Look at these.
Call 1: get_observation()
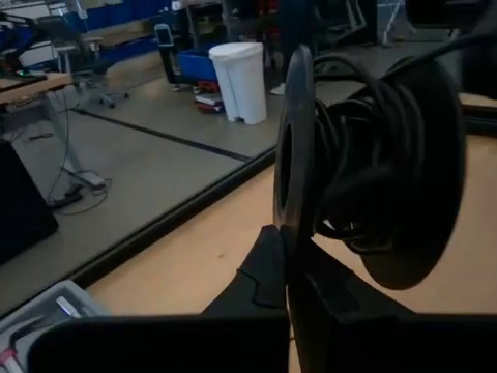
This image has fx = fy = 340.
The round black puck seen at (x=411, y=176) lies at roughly 0.3 ft from the camera.
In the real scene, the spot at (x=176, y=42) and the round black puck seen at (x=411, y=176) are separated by 13.5 ft, point to point.
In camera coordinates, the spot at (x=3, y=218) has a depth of 5.8 ft.
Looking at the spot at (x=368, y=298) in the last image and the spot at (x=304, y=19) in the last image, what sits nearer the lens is the spot at (x=368, y=298) in the last image.
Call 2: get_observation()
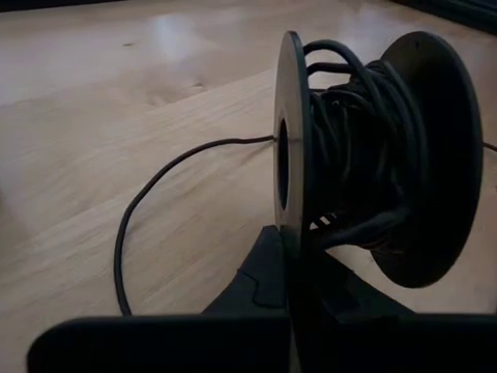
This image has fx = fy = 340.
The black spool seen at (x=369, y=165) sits 0.3 ft from the camera.
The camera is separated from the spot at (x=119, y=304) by 0.3 ft.
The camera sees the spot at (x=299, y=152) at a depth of 0.3 ft.
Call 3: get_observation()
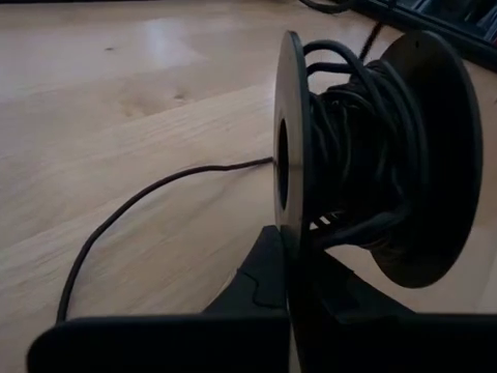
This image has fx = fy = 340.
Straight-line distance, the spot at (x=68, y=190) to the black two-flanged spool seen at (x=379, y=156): 0.4 ft.
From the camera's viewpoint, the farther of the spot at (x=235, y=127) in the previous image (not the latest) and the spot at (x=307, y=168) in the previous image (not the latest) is the spot at (x=235, y=127) in the previous image (not the latest).
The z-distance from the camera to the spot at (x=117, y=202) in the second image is 0.4 ft.
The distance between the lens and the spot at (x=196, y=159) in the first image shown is 8.2 ft.
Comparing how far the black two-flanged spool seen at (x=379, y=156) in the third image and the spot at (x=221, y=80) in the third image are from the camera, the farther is the spot at (x=221, y=80) in the third image.
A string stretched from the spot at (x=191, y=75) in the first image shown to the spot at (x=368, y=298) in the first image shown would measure 11.8 ft.
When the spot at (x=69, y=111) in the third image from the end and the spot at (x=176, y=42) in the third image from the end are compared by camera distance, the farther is the spot at (x=69, y=111) in the third image from the end.
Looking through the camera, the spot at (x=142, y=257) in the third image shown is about 0.4 ft away.
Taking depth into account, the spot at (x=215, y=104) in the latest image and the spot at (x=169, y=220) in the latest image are 0.3 ft apart.
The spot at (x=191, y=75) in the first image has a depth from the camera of 11.3 ft.
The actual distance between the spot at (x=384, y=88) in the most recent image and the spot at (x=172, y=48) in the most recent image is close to 0.7 ft.
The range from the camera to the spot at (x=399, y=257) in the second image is 0.3 ft.
